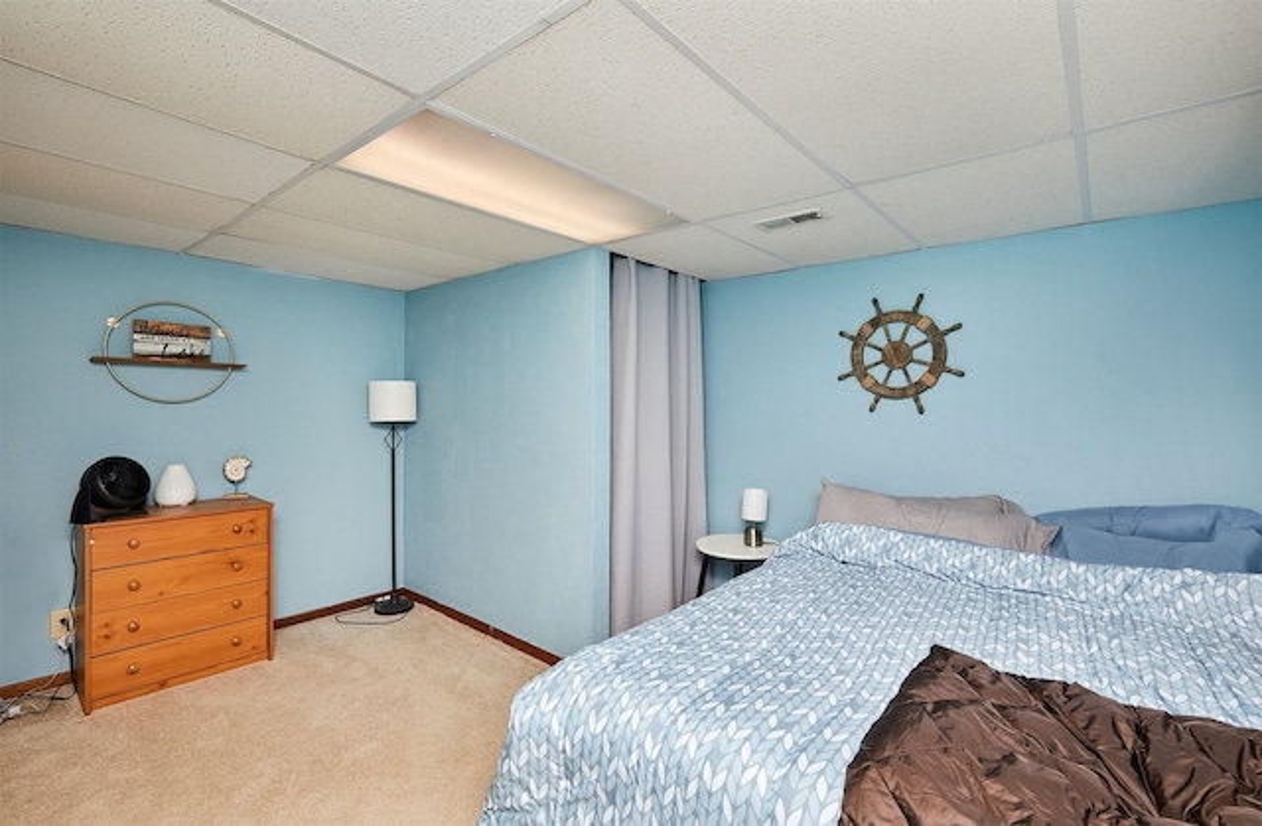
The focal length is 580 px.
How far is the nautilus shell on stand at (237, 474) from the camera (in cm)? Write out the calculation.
Endpoints: (237, 455), (237, 498)
Actual span ≈ 24.7 cm
Span in the image = 498 − 455 = 43 px
Depth = focal length × actual span ÷ span in the image = 580 × 24.7 ÷ 43 = 333.2 cm
